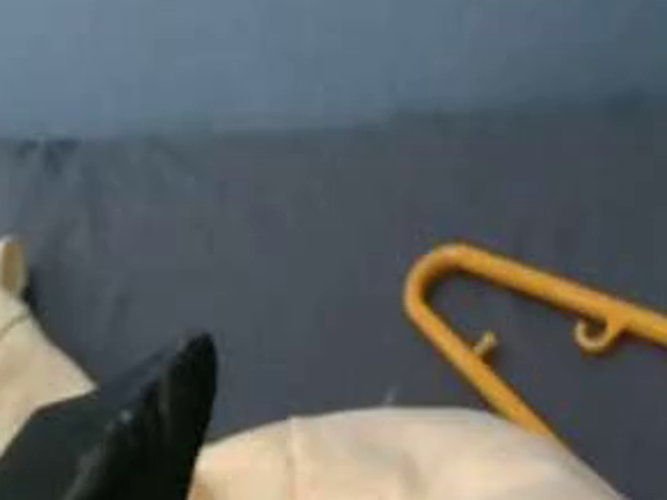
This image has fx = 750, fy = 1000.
lens-to-point at column 33, row 122 distance	90.7 cm.
lens-to-point at column 335, row 308 distance	48.0 cm.
lens-to-point at column 63, row 482 distance	8.9 cm.
lens-to-point at column 131, row 129 distance	83.6 cm.
lens-to-point at column 386, row 3 distance	63.9 cm.
lens-to-point at column 152, row 393 distance	10.7 cm.
the point at column 134, row 436 distance from viewpoint	10.1 cm.
